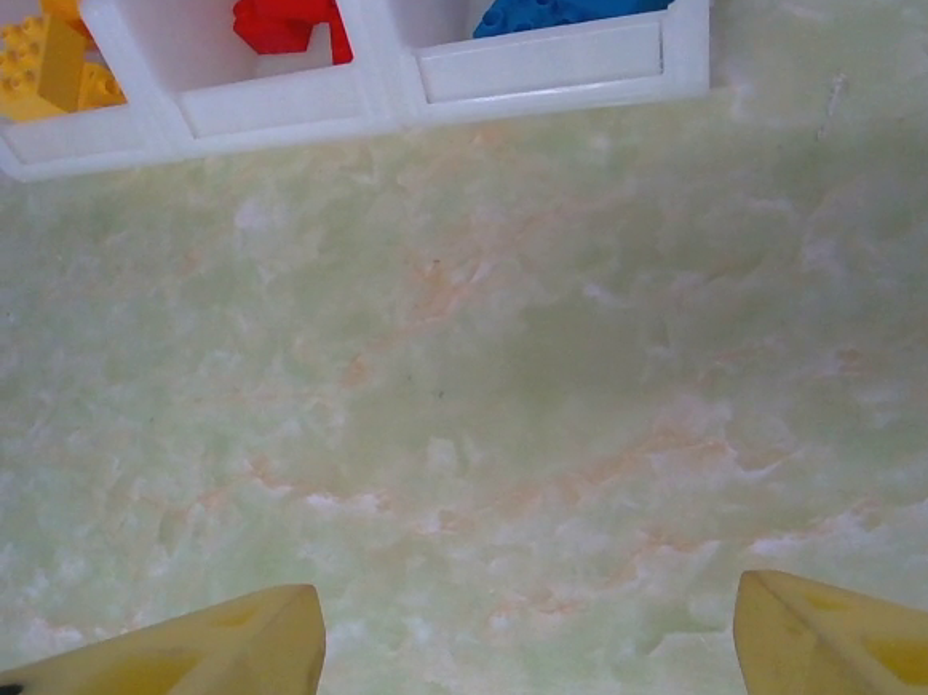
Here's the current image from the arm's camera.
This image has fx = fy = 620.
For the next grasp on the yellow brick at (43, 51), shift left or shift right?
left

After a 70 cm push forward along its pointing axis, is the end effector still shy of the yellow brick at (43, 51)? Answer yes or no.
no

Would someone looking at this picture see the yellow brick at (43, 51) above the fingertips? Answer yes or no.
yes

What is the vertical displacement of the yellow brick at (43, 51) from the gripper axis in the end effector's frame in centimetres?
up by 8.4 cm

